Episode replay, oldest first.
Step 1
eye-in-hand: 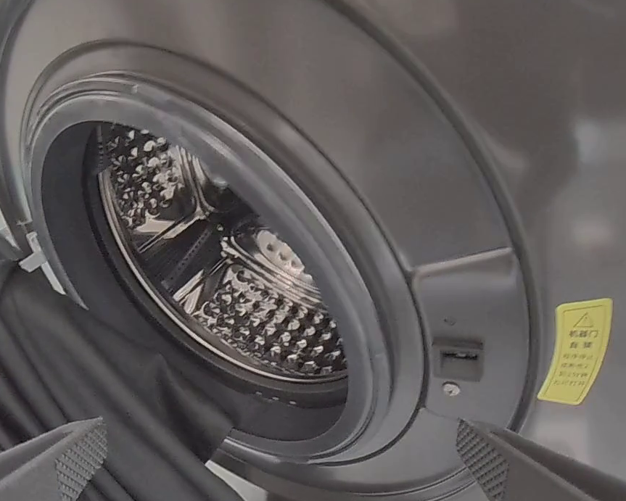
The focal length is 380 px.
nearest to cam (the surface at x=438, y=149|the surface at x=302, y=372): the surface at x=438, y=149
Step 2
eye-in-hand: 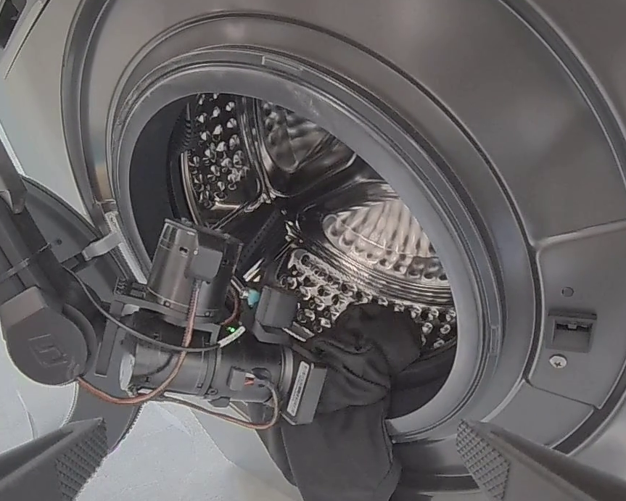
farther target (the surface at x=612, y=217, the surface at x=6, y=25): the surface at x=6, y=25
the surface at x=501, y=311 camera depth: 17.2cm
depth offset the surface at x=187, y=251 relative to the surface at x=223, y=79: 5.0cm
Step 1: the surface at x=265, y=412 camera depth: 34.6cm
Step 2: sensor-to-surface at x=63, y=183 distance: 36.1cm
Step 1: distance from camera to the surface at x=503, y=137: 10.0cm
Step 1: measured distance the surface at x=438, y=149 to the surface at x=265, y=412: 31.0cm
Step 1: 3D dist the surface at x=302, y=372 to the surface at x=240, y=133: 29.0cm
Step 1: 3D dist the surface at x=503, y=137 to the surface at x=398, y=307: 8.7cm
